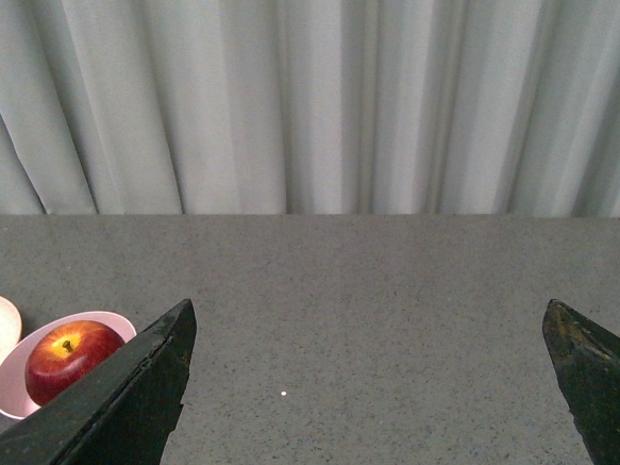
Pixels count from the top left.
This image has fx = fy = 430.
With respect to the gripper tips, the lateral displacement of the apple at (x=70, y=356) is 22.2 centimeters to the left.
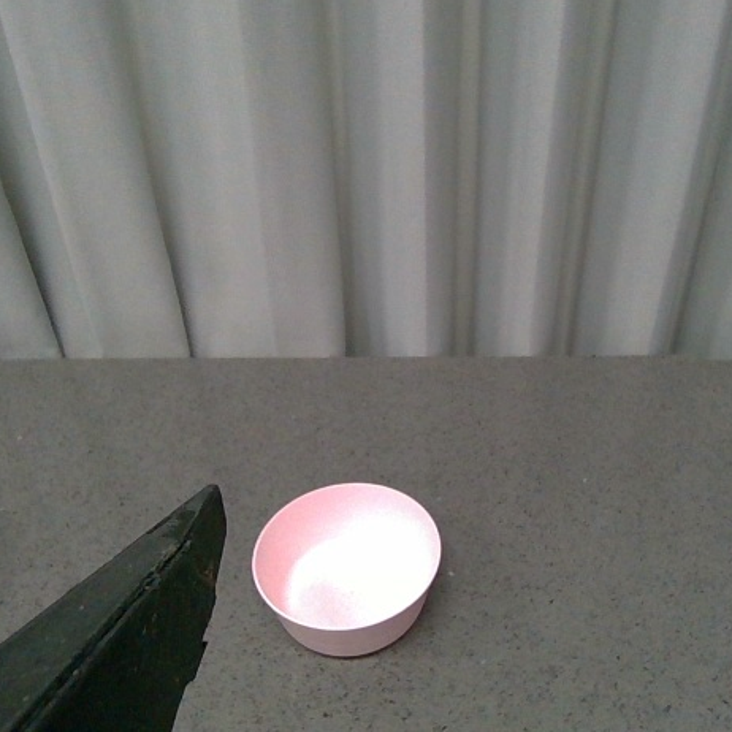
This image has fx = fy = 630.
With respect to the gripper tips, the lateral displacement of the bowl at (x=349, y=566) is 5.7 centimeters to the left.
